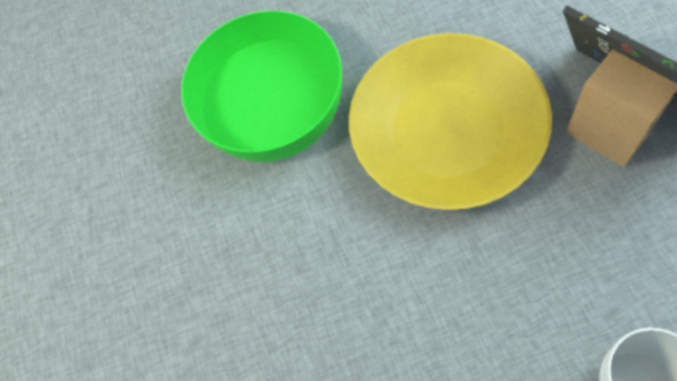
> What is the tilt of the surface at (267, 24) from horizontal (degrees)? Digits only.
80
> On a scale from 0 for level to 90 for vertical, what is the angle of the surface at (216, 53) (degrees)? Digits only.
77
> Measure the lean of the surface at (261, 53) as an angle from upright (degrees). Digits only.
90
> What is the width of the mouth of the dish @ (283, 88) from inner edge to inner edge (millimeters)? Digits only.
142
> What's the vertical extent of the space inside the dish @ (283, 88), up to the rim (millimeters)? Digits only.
36
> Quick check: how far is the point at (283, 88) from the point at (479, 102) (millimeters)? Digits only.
180
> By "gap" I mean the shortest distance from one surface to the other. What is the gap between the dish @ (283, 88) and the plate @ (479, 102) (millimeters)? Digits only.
12
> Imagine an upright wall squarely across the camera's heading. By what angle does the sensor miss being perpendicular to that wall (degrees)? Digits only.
23
